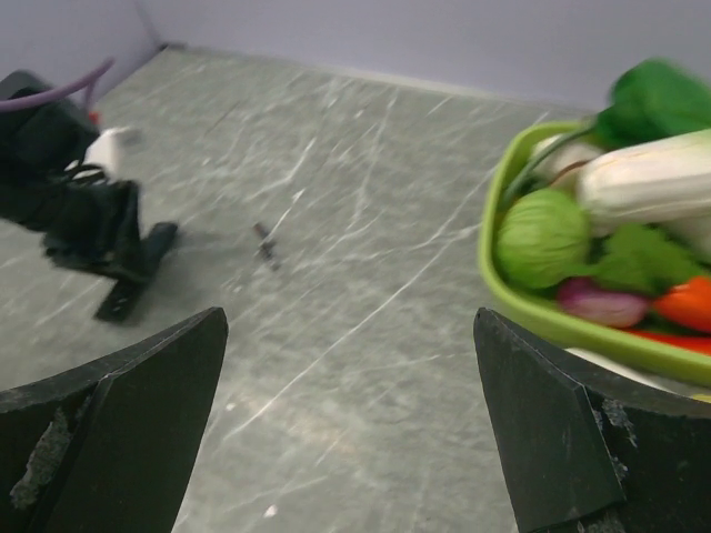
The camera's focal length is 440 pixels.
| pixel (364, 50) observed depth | 75.5 centimeters |
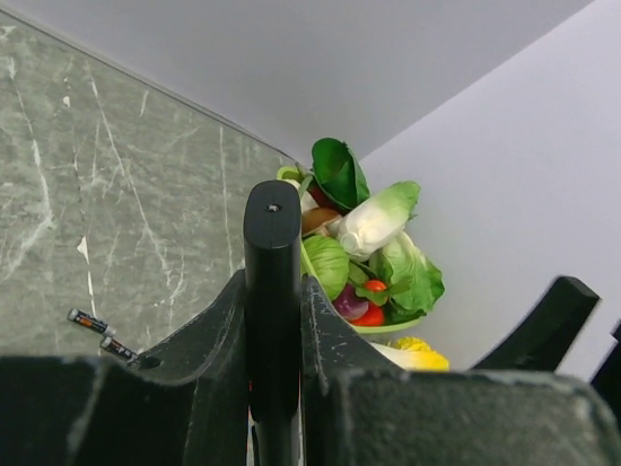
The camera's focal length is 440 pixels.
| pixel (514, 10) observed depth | 77.3 centimeters |
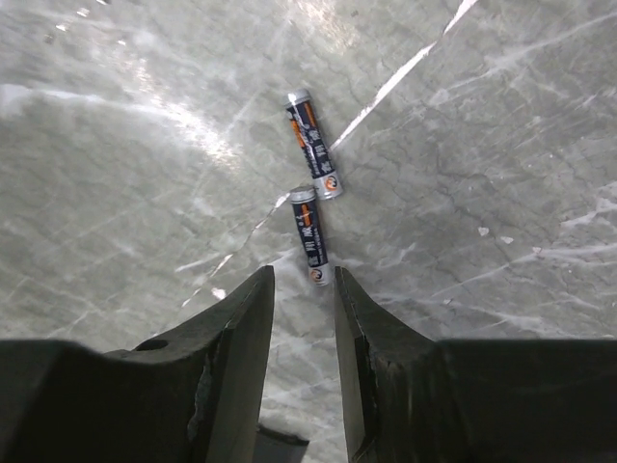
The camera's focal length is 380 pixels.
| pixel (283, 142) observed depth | 15.3 centimeters |
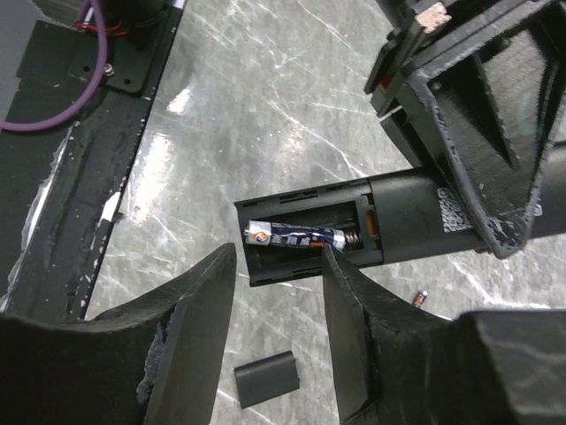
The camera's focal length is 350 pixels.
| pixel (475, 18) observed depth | 11.9 centimeters |
